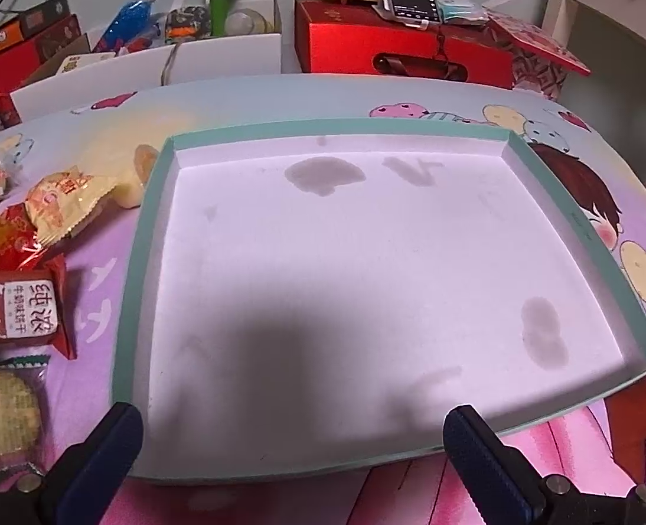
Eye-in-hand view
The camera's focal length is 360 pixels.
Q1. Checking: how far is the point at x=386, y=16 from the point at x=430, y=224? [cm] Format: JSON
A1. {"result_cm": 42.4}

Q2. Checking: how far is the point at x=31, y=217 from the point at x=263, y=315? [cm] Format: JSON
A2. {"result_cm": 17.3}

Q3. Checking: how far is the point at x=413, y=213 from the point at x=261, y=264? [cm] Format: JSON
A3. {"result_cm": 11.0}

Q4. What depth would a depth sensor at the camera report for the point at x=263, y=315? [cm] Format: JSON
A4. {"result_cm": 18.8}

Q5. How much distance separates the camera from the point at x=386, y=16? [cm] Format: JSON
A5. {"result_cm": 46.5}

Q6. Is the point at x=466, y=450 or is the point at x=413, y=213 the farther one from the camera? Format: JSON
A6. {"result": "point at x=413, y=213"}

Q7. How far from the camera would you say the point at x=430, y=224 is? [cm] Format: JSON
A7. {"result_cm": 23.8}

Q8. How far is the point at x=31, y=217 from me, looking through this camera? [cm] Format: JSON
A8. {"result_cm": 18.5}

